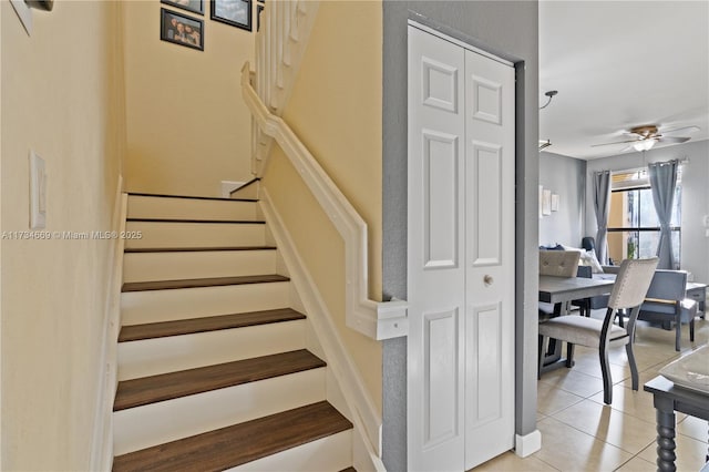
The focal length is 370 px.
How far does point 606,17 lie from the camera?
2.79 meters

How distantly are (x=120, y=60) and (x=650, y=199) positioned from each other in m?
8.52

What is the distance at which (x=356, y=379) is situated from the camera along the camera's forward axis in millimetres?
1606

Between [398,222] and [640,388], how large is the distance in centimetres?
269

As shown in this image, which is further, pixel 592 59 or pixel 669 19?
pixel 592 59

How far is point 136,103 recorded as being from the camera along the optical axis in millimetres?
3363

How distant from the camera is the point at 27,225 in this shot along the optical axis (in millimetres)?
514

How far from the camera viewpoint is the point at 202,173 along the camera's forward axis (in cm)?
372

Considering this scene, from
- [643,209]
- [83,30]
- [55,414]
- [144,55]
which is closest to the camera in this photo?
[55,414]

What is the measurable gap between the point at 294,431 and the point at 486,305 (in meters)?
1.08

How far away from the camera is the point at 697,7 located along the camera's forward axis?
2.64 meters

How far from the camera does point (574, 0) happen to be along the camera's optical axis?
260 centimetres

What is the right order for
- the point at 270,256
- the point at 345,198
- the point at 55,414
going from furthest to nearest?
1. the point at 270,256
2. the point at 345,198
3. the point at 55,414

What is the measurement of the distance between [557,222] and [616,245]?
1348 millimetres

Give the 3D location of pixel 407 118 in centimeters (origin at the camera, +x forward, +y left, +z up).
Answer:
(157, -22, 50)

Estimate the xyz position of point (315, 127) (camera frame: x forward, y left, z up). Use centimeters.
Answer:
(200, 21, 58)

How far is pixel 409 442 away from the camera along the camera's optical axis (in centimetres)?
160

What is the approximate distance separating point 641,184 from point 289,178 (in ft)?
25.1

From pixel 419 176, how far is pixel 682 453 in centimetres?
210

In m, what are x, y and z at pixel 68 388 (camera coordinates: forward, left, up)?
(0.74, 0.57, -0.30)

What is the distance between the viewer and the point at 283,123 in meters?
2.22

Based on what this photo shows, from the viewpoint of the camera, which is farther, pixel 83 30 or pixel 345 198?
pixel 345 198

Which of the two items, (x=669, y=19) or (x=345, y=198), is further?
(x=669, y=19)
